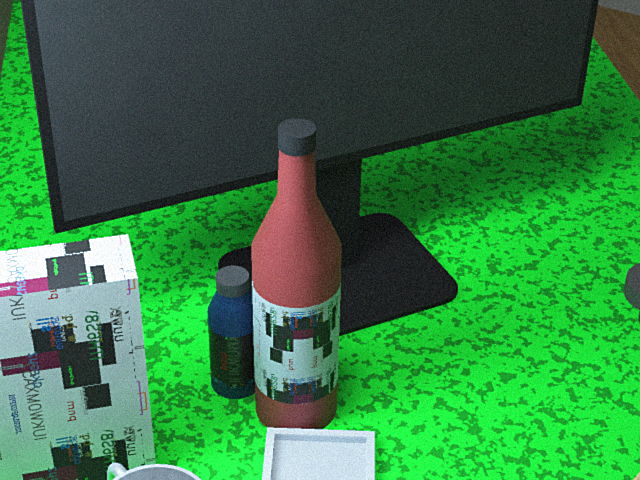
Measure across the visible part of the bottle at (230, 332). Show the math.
True size ~ 4.1 cm
Edge pixels: (208, 333), (252, 332)
Size in pixels = sqrt((252 - 208)**2 + (333 - 332)**2) = 44 px
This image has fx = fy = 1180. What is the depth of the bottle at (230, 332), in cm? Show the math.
Depth = focal length * true size / size in pixels = 1180 * 4.1 / 44 = 110.0 cm
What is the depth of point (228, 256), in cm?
127.3
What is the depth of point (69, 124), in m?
1.010
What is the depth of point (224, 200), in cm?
137.8
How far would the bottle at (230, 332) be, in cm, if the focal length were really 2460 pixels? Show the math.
Depth = focal length * true size / size in pixels = 2460 * 4.1 / 44 = 229.2 cm
